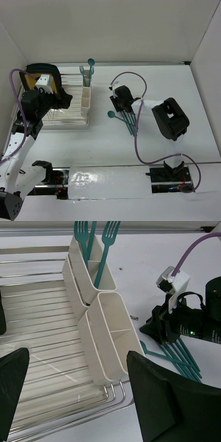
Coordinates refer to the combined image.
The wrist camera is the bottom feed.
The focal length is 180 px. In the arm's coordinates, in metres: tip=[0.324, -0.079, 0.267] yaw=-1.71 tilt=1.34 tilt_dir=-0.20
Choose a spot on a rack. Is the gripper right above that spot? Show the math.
Rack: pixel (43, 336)
Where the gripper would land: (54, 392)
Offset right in the picture ≈ -0.033 m
Offset up in the picture ≈ 0.116 m
Picture right, in the arm's axes = (cos(yaw), sin(yaw)) = (cos(-1.71), sin(-1.71)) = (-0.139, -0.990)
Picture up, in the arm's axes = (-sin(yaw), cos(yaw)) = (0.990, -0.139)
Move = offset right × picture right + offset up × picture up = -0.033 × (-0.139, -0.990) + 0.116 × (0.990, -0.139) = (0.119, 0.017) m
Target = tip + move = (0.324, -0.079) + (0.119, 0.017) = (0.443, -0.062) m
Length of the move = √(0.119² + 0.017²) = 0.120 m
Lined up (within 0.02 m)? 0.120 ≥ 0.02, so no
